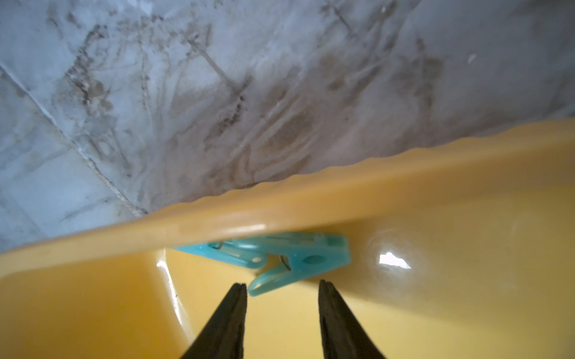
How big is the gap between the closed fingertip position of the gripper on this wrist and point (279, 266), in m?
0.012

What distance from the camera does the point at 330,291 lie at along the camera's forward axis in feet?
0.283

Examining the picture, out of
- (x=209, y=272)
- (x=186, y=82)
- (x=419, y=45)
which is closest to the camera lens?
(x=419, y=45)

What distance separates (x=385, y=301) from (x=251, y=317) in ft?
0.253

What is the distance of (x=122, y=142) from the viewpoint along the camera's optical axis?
11.7 centimetres

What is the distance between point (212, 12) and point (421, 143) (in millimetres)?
105

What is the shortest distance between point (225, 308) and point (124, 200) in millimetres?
99

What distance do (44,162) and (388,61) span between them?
21.2 cm

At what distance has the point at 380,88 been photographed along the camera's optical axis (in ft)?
0.273

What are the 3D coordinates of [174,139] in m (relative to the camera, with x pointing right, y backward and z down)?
(-0.059, -0.109, -0.020)

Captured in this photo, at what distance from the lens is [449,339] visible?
0.327 ft

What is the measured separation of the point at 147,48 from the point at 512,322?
210mm

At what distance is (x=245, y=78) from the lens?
3.69 inches

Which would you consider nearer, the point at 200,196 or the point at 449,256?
the point at 449,256

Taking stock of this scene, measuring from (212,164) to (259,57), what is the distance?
0.054 meters

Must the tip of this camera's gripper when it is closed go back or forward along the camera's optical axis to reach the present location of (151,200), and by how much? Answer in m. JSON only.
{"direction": "forward", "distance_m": 0.027}

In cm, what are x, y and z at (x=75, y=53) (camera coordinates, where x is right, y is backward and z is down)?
(-11.3, -11.0, -6.3)

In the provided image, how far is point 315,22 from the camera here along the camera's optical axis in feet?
0.270

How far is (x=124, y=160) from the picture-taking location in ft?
0.393

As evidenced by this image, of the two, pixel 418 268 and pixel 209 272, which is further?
pixel 209 272

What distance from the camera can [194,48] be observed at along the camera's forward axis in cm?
9.5

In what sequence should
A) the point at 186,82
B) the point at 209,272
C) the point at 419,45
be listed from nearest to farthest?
the point at 419,45 → the point at 186,82 → the point at 209,272

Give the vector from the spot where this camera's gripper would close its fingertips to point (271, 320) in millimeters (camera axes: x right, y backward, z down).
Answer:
(-8, -25, 29)

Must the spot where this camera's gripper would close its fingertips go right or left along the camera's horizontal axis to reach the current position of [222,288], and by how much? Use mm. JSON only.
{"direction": "left", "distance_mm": 37}

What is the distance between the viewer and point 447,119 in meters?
0.081

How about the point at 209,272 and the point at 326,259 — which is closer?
the point at 326,259

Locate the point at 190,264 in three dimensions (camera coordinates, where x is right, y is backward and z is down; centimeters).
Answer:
(-5.6, -12.2, 4.8)
